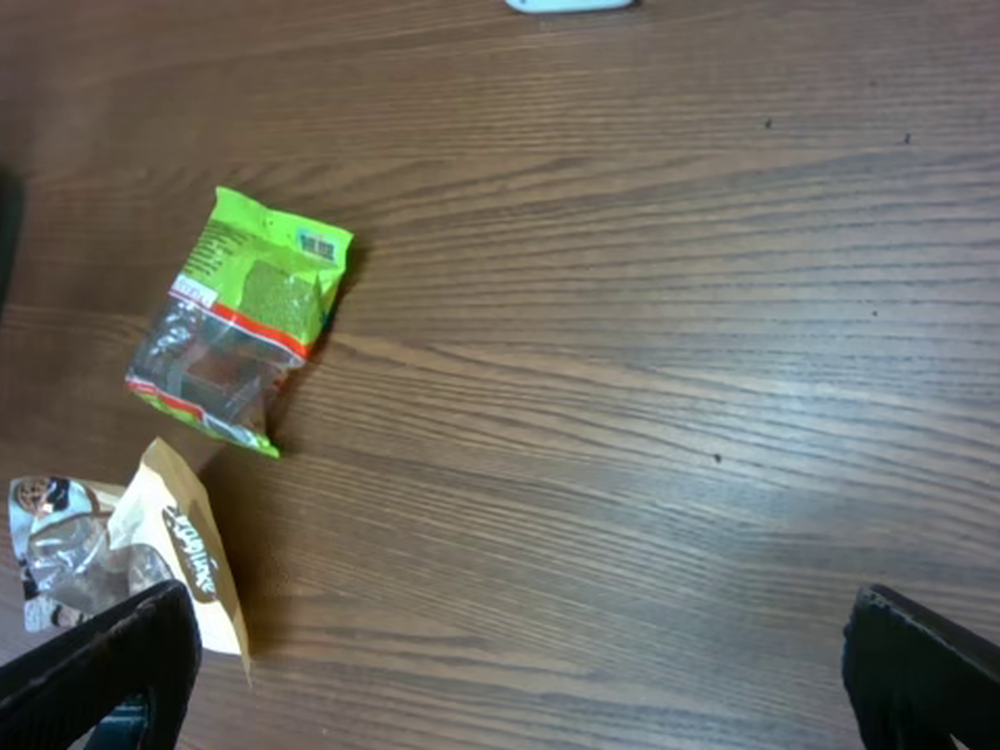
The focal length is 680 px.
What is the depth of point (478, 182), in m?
0.426
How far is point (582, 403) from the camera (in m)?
0.380
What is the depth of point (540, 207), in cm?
40.7
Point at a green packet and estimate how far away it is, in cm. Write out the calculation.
Position in the image: (238, 326)
Opposite edges: (198, 426), (276, 210)
Span in the image = sqrt((276 - 198)^2 + (426 - 210)^2) = 230 px
Actual span: about 15.4 cm
Depth = focal length * actual span / span in the image = 680 * 15.4 / 230 = 45.5 cm
